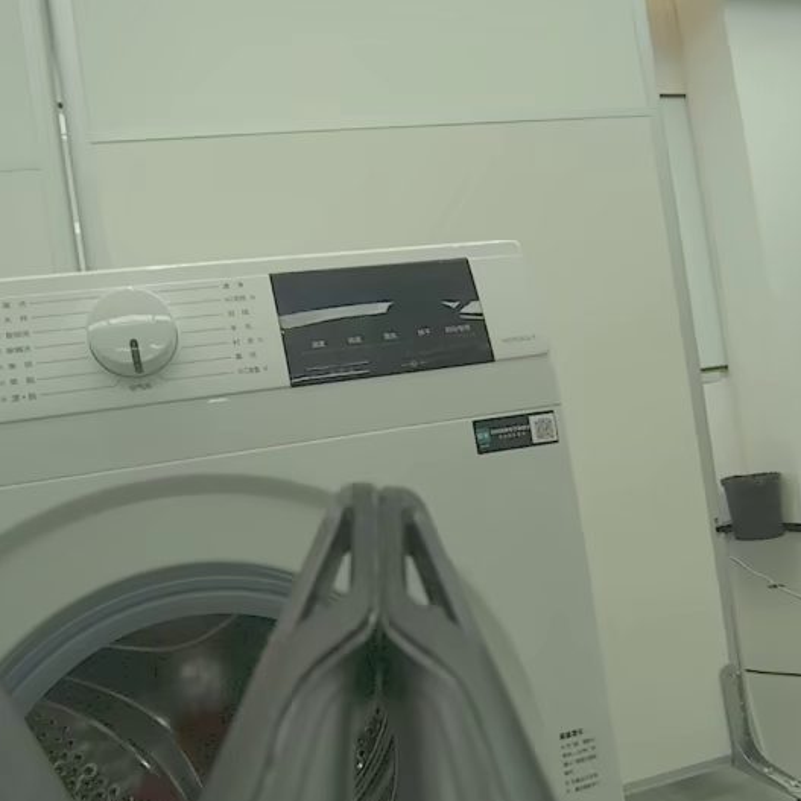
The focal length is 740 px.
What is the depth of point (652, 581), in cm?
118.6
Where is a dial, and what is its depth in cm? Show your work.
Location: (128, 327)
Opposite edges: (87, 333), (178, 333)
Span in pixels = 178 - 87 = 91 px
True span ~ 5.0 cm
Depth = focal length * true span / span in pixels = 740 * 5.0 / 91 = 40.7 cm
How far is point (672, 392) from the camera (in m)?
1.17
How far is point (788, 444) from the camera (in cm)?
309.7
